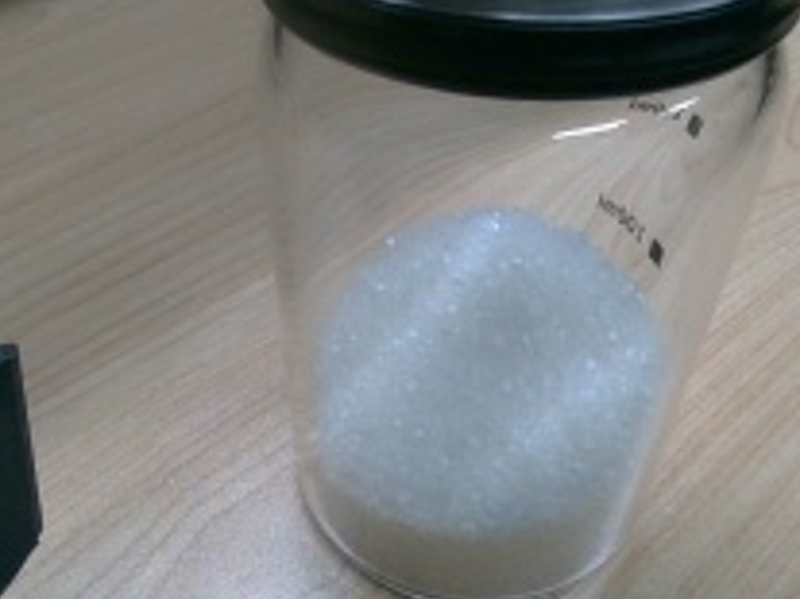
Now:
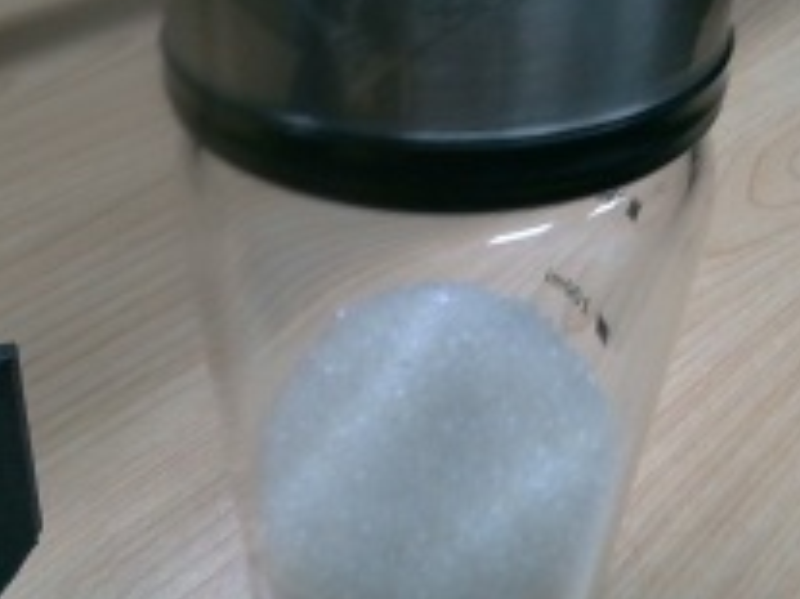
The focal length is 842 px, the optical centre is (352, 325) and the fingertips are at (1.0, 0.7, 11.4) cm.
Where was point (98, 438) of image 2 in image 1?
[147, 355]
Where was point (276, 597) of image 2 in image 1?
[327, 502]
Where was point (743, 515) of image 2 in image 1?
[778, 442]
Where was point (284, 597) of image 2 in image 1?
[337, 500]
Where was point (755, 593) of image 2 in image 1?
[788, 513]
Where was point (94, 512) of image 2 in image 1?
[144, 424]
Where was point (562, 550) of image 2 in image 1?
[611, 456]
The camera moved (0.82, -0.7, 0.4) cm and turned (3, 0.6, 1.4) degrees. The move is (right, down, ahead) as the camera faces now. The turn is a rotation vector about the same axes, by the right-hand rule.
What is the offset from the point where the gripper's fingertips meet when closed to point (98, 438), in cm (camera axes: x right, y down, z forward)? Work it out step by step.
Same point in image 1: (147, 355)
Lens distortion: small
Without the rotation = (147, 355) rotated by (-3, -0.6, -1.4) degrees = (138, 405)
Parallax in x = 138 − 98 = 40 px
Pixels from centre = 138 − 352 = -214 px
Depth = (focal length × move right − pixels from centre × move ahead) / parallax = (842 × 0.82 − (-214) × 0.4) / 40 = (690.44 − (-85.6)) / 40 = 776.04 / 40 = 19.4 cm
Right of the camera = (x − centre x) × depth / focal length = (98 − 352) × 19.4 / 842 = -5.9 cm
Down from the camera = (y − centre y) × depth / focal length = (438 − 325) × 19.4 / 842 = 2.6 cm
Offset = (right, down, depth) − fingertips = (-5.9, 2.6, 19.4) − (1.0, 0.7, 11.4) = (-6.9, 1.9, 8.0) cm
Between the fingers? no
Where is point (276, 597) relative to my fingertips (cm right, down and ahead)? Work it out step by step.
Same point in image 1: (327, 502)
Lens distortion: small
Without the rotation = (327, 502) rotated by (-3, -0.6, -1.4) degrees = (323, 549)
Parallax in y = 549 − 597 = -48 px
Pixels from centre = 549 − 325 = 224 px
Depth = (focal length × move down − pixels from centre × move ahead) / parallax = (842 × (-0.7) − 224 × 0.4) / (-48) = (-589.4 − 89.6) / (-48) = -679 / (-48) = 14.1 cm
Right of the camera = (x − centre x) × depth / focal length = (276 − 352) × 14.1 / 842 = -1.3 cm
Down from the camera = (y − centre y) × depth / focal length = (597 − 325) × 14.1 / 842 = 4.6 cm
Offset = (right, down, depth) − fingertips = (-1.3, 4.6, 14.1) − (1.0, 0.7, 11.4) = (-2.3, 3.9, 2.7) cm
Between the fingers? no
